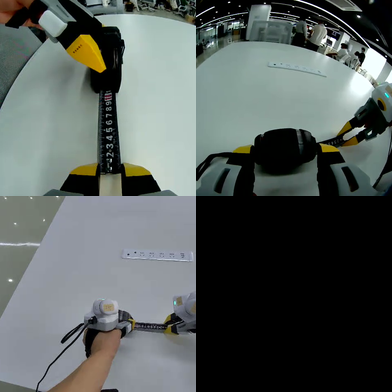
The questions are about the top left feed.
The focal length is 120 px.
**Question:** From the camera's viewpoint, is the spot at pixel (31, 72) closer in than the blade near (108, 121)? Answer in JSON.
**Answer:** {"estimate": false}

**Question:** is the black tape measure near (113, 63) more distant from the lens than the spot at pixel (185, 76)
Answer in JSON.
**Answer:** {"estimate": false}

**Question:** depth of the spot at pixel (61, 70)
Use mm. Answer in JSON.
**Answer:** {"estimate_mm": 235}

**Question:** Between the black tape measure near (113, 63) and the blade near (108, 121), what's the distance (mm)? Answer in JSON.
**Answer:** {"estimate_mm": 72}

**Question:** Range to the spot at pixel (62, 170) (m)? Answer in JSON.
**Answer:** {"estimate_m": 0.119}

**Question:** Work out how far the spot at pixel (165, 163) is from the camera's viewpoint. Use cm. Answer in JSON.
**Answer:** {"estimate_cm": 10.4}

